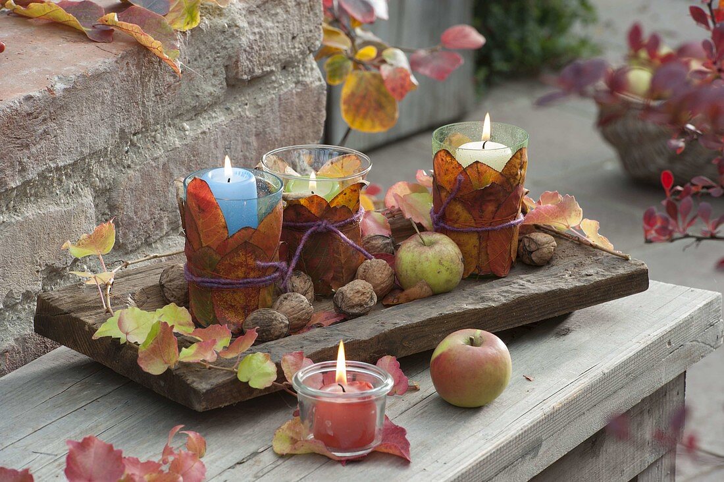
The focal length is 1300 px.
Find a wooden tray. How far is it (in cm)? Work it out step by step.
Location: (361, 335)
Opposite edges: (43, 335), (647, 287)
Apparent span = √((647 - 43)² + (335 - 287)²) = 606 px
Real span ≈ 51.1 cm
Distance from the camera = focal length · real span / apparent span = 1300 · 51.1 / 606 = 109.6 cm
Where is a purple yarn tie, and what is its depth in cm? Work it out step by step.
Location: (238, 282)
Opposite edges: (187, 280), (286, 268)
Apparent span = √((286 - 187)² + (280 - 268)²) = 100 px
Real span ≈ 8.1 cm
Distance from the camera = focal length · real span / apparent span = 1300 · 8.1 / 100 = 105.3 cm
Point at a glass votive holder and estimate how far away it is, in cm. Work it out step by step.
Location: (318, 203)
Opposite edges: (312, 144), (331, 294)
Apparent span = √((331 - 312)² + (294 - 144)²) = 151 px
Real span ≈ 13.1 cm
Distance from the camera = focal length · real span / apparent span = 1300 · 13.1 / 151 = 112.8 cm
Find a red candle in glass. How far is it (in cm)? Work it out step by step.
Location: (345, 412)
Opposite edges: (341, 343), (347, 448)
Apparent span = √((347 - 341)² + (448 - 343)²) = 105 px
Real span ≈ 7.8 cm
Distance from the camera = focal length · real span / apparent span = 1300 · 7.8 / 105 = 96.6 cm
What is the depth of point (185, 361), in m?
0.984
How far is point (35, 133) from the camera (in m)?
1.092
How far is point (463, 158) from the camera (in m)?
1.150
